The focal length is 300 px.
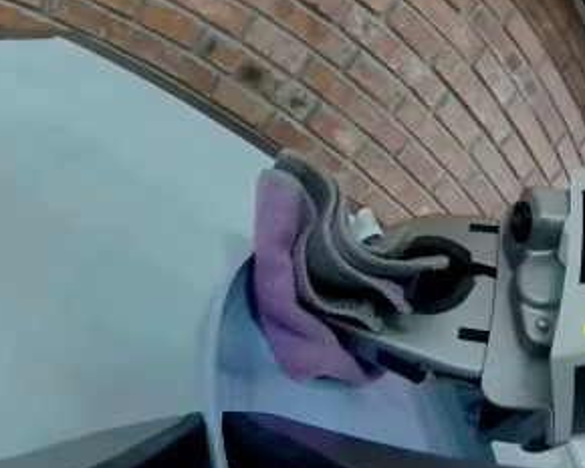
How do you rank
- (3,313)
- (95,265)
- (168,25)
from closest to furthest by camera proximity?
(3,313)
(95,265)
(168,25)

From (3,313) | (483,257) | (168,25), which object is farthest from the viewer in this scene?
(168,25)

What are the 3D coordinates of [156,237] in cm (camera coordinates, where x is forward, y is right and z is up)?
(16.6, -7.9, -0.1)

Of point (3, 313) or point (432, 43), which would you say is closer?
point (3, 313)

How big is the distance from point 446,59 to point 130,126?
0.57m

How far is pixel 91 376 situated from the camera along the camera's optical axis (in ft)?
0.32

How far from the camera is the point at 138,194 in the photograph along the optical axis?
183 mm

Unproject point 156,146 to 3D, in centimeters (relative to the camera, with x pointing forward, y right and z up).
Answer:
(25.1, -11.9, 8.2)

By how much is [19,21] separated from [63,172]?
58.0cm

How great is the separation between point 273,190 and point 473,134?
0.62 m

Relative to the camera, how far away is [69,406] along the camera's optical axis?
8.5cm

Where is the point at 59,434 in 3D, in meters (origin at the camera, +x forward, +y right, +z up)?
(0.077, -0.084, -0.076)

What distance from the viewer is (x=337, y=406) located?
6.44 inches

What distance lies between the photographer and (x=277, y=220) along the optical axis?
153 millimetres

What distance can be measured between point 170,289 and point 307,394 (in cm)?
9.4

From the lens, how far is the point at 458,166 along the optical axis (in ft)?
2.09

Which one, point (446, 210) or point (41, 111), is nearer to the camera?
point (41, 111)

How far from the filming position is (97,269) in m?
0.13

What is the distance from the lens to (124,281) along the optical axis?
0.430 feet

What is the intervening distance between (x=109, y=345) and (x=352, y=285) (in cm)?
11.6

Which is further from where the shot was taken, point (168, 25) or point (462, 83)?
point (462, 83)

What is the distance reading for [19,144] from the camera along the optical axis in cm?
13.7

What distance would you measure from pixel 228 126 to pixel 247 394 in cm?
43.1
